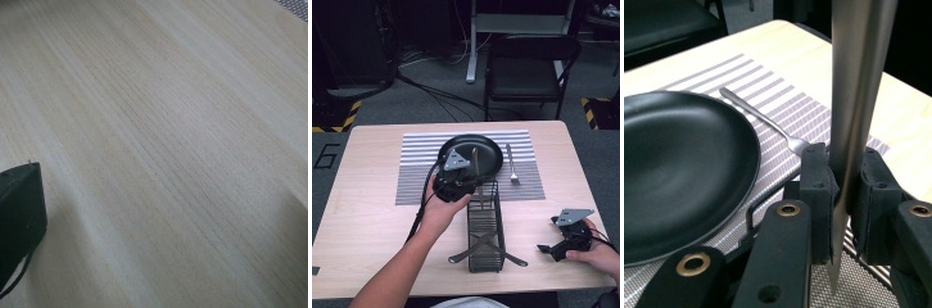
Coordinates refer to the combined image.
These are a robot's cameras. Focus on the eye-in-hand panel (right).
Find the difference in distance from the camera, the surface at column 794, row 114 versus the silver knife at column 854, row 96. Tell me briefly. Answer: 12.0 in behind.
Let me know the depth of the surface at column 753, row 25. Answer in a sentence. Answer: It's 71.4 in away.
Which is farther away in this picture, the surface at column 632, row 100 or the surface at column 655, row 21? Answer in a sentence. Answer: It's the surface at column 655, row 21.
The surface at column 767, row 175: more than 30 in from the lens or not? (Y/N) Answer: N
Estimate how far from the lens the surface at column 735, row 117 is. Tell me briefly. Answer: 12.9 in or so.
what is distance of the surface at column 787, row 167 to the camera
Answer in a sentence. Answer: I'd estimate 12.3 in.
Please give distance of the silver knife at column 854, row 96 from the surface at column 794, row 114. Tell me briefly. Answer: Roughly 12.1 in.
